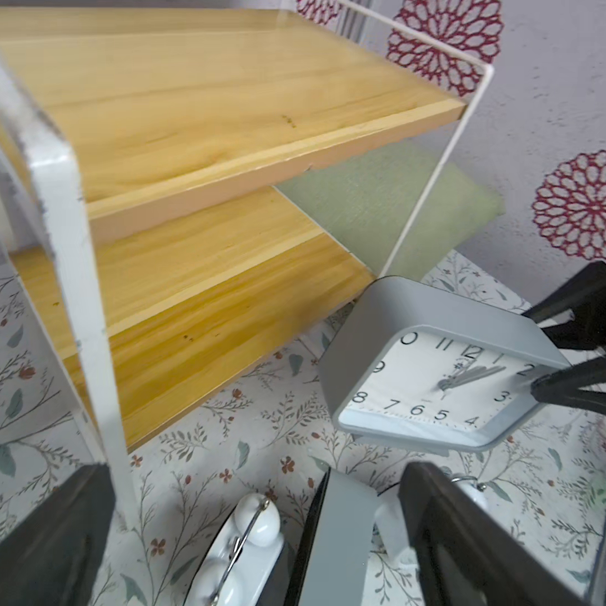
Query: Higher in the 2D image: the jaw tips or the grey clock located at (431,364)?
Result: The grey clock located at (431,364)
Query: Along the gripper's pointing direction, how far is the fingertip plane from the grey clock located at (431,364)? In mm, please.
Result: Approx. 120 millimeters
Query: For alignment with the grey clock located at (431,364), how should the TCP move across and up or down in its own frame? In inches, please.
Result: 4.1 inches right, then 2.6 inches down
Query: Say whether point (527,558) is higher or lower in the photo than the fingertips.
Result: Lower
